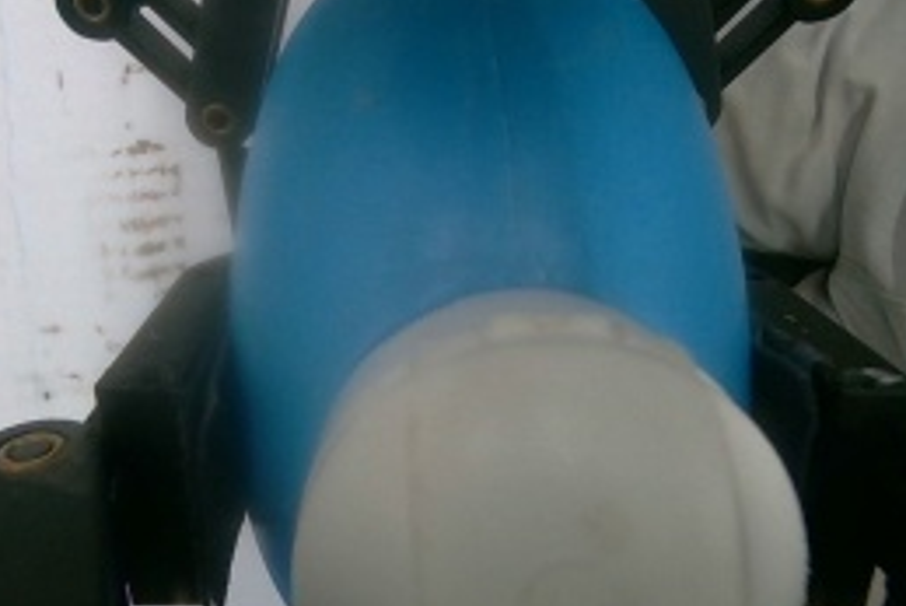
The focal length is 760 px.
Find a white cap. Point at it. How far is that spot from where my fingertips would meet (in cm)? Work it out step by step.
Where the fingertips would meet: pixel (460, 331), depth ≈ 11.4 cm
White cap: pixel (550, 548), depth ≈ 4.9 cm
Ahead = object depth − fingertip depth = 4.9 − 11.4 = -6.5 cm
Right of the fingertips ≈ 0.0 cm
Down from the fingertips ≈ 1.0 cm
Total distance = √(ahead² + right² + down²) = √((-6.5)² + 0.0² + 1.0²) = 6.6 cm
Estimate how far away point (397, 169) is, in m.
0.068
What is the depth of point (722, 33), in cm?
11.5
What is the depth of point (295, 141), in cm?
7.5
